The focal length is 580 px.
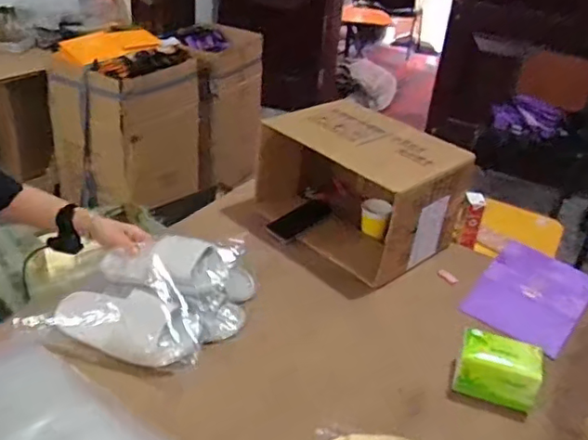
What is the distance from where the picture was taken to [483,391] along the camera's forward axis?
0.903 metres

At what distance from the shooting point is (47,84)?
6.470ft

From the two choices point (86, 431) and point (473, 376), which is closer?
point (86, 431)

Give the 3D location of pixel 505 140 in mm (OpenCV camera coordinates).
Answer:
(873, -326, 2335)

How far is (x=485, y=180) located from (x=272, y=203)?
1.577 meters

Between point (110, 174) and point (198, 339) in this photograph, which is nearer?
point (198, 339)

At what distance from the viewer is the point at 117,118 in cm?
188.3

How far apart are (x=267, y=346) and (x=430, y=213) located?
433 mm

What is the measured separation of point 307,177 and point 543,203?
145.4 cm

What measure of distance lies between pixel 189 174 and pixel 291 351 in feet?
4.707

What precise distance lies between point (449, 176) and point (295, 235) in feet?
1.190

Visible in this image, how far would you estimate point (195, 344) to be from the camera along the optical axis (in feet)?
3.002

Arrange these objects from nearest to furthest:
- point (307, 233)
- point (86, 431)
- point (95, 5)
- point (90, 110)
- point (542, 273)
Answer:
point (86, 431) < point (542, 273) < point (307, 233) < point (90, 110) < point (95, 5)

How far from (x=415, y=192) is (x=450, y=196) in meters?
0.140

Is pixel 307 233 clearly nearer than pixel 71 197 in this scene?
Yes

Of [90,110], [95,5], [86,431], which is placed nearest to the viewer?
[86,431]

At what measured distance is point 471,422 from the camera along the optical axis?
2.973 ft

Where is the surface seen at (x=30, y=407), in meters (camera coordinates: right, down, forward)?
(-0.382, 0.274, 0.856)

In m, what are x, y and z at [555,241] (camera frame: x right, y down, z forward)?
(0.652, 0.055, 1.406)

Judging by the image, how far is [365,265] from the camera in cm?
120.7

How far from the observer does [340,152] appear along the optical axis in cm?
114.3

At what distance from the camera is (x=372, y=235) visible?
4.049ft

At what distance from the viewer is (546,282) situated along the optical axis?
1103mm
